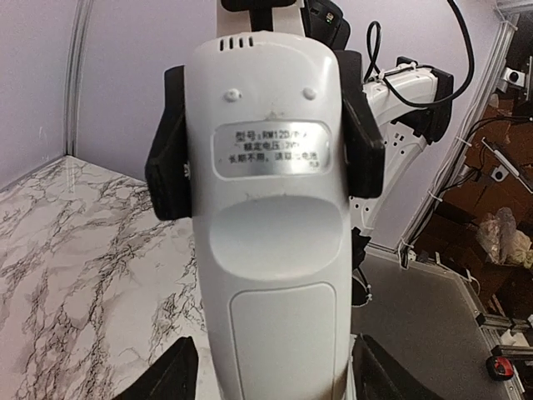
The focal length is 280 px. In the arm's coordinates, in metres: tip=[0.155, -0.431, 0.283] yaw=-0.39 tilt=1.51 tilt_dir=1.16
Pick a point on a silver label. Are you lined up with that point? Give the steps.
Silver label: pixel (269, 147)
Where the gripper would land if lowered vertically: (274, 352)
Gap right in the image ≈ -0.022 m
Gap up in the image ≈ 0.008 m
Image right, in the arm's axes = (cos(yaw), sin(yaw)) = (cos(-0.39), sin(-0.39)) = (0.925, -0.380)
Image up, in the arm's axes = (-sin(yaw), cos(yaw)) = (0.380, 0.925)
Move = gap right × image right + gap up × image up = -0.022 × (0.925, -0.380) + 0.008 × (0.380, 0.925) = (-0.017, 0.016) m
New position = tip + move = (0.155, -0.431) + (-0.017, 0.016) = (0.138, -0.415) m
Length of the move = √((-0.017)² + 0.016²) = 0.023 m
Lined up (within 0.02 m)? 0.023 ≥ 0.02, so no
